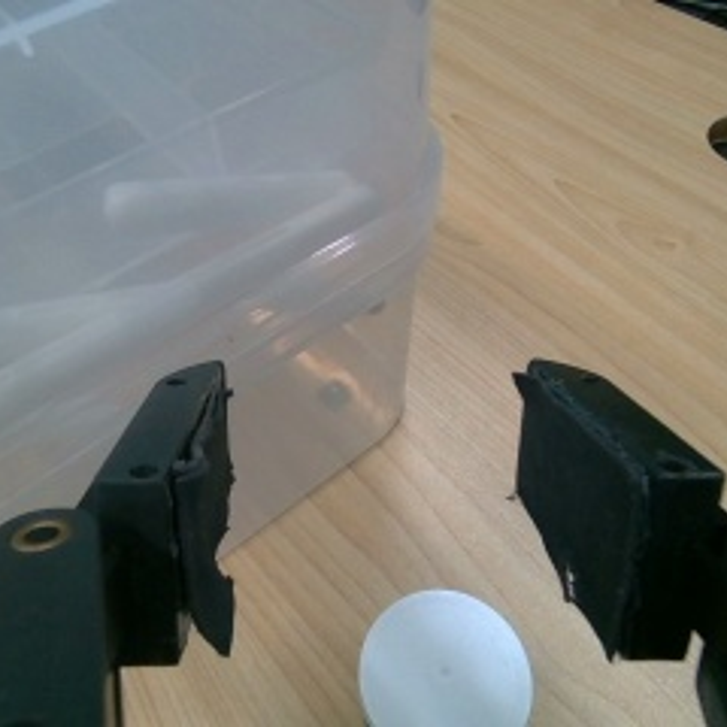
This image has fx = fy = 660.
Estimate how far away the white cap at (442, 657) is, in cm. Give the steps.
Actual size ≈ 3.8 cm
Edges: (361, 657), (525, 657)
Size in the image = 525 - 361 = 164 px
Depth = focal length * actual size / size in the image = 660 * 3.8 / 164 = 15.3 cm
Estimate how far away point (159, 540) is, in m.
0.07
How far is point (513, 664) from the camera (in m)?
0.15
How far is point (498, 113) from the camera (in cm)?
36.6
